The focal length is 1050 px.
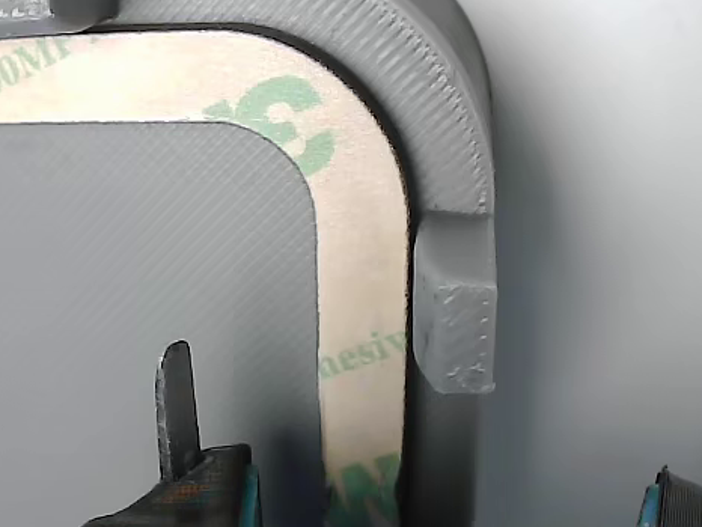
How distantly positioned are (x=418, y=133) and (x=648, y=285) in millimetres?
77

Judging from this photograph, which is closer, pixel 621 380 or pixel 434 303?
pixel 434 303

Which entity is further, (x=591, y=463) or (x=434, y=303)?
(x=591, y=463)

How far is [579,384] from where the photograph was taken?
18.4cm

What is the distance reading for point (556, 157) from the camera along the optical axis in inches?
6.64

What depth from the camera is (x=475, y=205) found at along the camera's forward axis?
11.8 centimetres

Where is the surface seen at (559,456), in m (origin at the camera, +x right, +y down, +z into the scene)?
(0.039, 0.036, 0.190)

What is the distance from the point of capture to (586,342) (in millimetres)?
181

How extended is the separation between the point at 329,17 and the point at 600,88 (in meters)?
0.067

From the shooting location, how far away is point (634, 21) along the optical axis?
0.158 m

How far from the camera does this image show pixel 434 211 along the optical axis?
11.8 centimetres

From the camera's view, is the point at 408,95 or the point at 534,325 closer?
the point at 408,95

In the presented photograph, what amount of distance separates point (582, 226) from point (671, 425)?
0.144 feet

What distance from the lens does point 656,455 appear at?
188 mm

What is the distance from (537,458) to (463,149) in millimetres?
93

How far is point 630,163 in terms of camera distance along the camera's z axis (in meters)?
0.167

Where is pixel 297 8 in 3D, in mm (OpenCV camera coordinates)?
(-6, -28, 111)

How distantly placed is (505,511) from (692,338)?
50 millimetres

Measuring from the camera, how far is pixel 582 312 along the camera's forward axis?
0.586 ft

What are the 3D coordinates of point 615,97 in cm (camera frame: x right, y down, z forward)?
(4.3, -2.7, 16.3)
